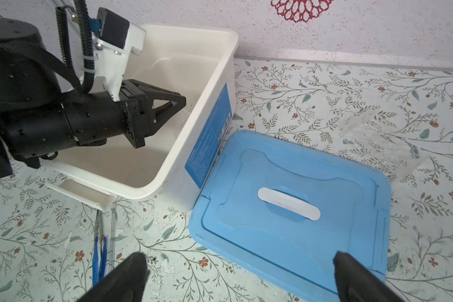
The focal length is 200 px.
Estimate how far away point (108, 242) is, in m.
0.382
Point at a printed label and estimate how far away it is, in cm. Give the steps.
Pixel: (206, 147)
Edges: (192, 178), (228, 97)
Span in the image = √((228 - 192)² + (178 - 97)²) = 89 px
Physical span ≈ 18.1 cm
Depth = focal length × physical span / span in the image = 200 × 18.1 / 89 = 40.7 cm
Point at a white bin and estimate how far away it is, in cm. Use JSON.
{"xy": [185, 60], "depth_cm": 45.6}
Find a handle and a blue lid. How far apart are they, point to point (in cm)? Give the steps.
Handle: pixel (269, 195), depth ≈ 37.5 cm
Blue lid: pixel (285, 246), depth ≈ 33.1 cm
Gap in the image plane ≈ 7.4 cm
Depth gap = 37.5 - 33.1 = 4.4 cm
Distance = √(gap in the image plane² + depth gap²) = √(7.4² + 4.4²) = 8.6 cm
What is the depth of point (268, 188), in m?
0.383
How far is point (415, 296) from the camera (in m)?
0.290
